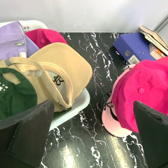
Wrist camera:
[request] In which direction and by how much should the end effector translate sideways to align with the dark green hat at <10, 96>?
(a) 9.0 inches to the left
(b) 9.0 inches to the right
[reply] a
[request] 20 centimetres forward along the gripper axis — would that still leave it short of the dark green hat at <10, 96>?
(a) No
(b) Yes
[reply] a
